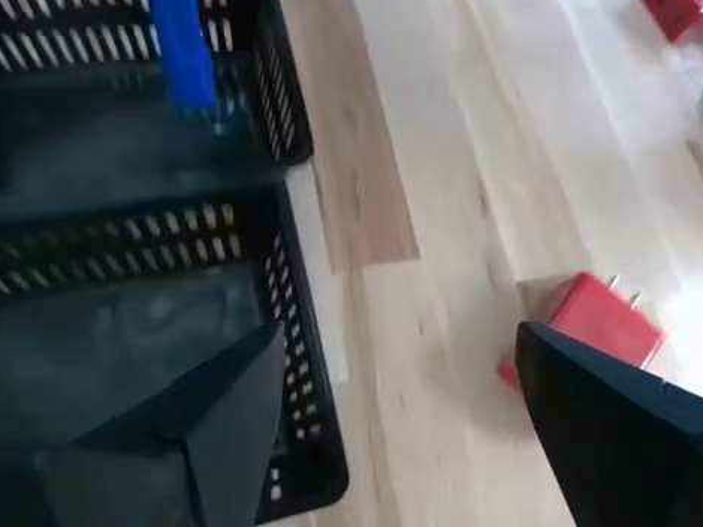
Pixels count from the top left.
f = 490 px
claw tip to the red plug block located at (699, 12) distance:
0.308 metres
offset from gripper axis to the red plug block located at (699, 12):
right by 0.189 metres; up by 0.092 metres
